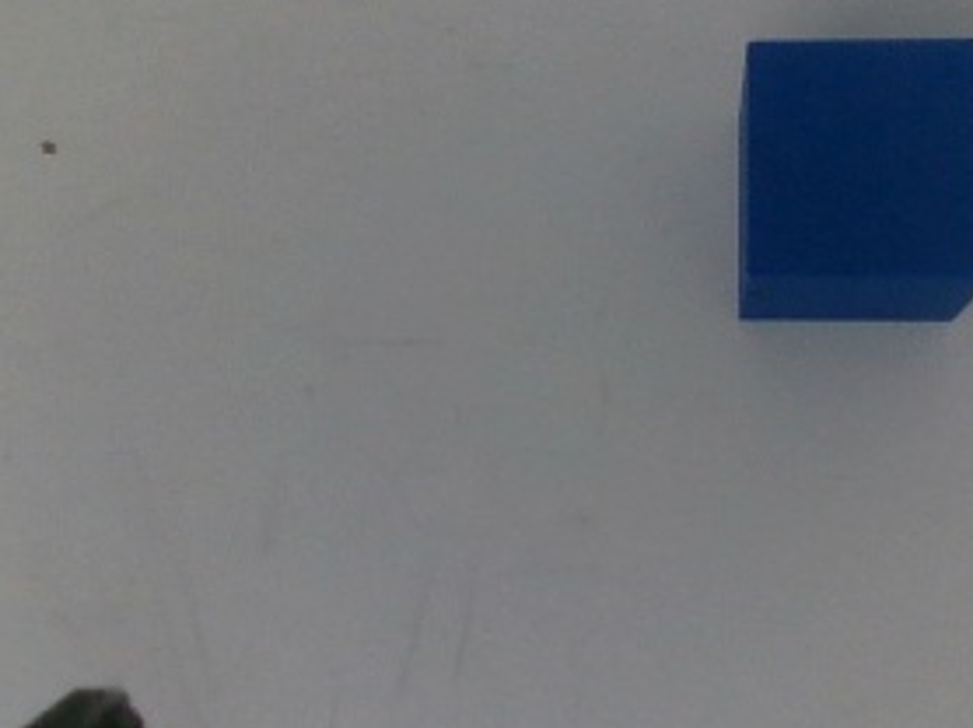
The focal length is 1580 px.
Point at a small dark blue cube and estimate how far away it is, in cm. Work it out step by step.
Location: (869, 124)
Opposite edges: (866, 40), (866, 316)
Span in pixels = 316 − 40 = 276 px
Real span ≈ 5.7 cm
Distance = focal length × real span / span in pixels = 1580 × 5.7 / 276 = 32.6 cm
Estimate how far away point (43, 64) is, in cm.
38.3
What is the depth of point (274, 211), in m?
0.37
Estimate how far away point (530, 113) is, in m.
0.37
